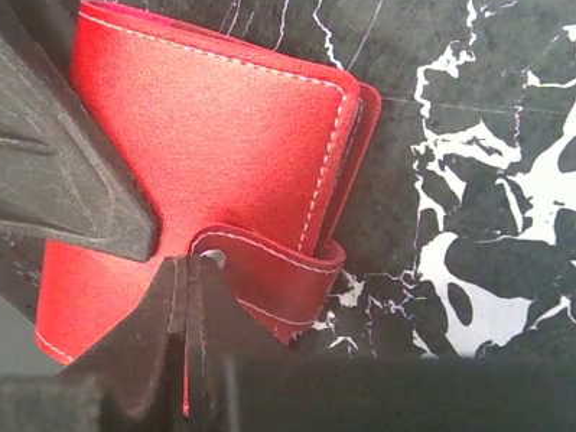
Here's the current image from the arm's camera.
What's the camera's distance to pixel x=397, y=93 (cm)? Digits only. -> 15.4
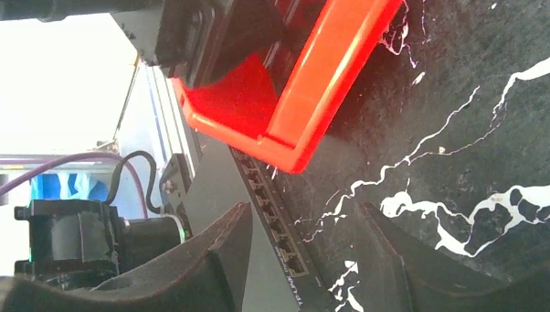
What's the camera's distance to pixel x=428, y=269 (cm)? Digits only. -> 7.8
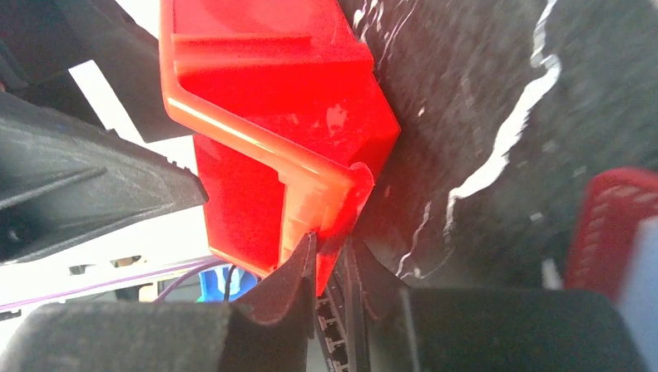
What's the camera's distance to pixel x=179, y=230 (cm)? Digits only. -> 69.5
